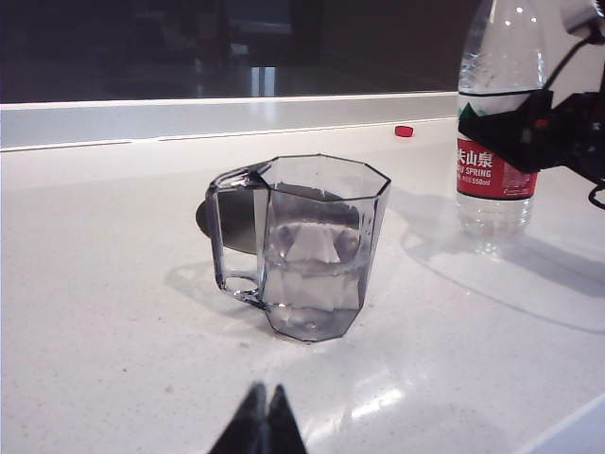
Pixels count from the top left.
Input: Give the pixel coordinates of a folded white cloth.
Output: Folded white cloth not visible
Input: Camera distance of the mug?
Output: 9.6 inches
